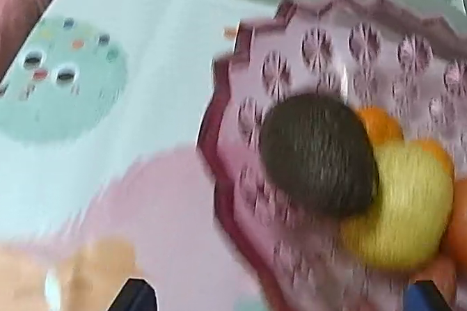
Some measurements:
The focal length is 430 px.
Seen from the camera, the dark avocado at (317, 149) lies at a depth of 7.6 inches.
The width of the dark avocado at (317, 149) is 2.1 inches.
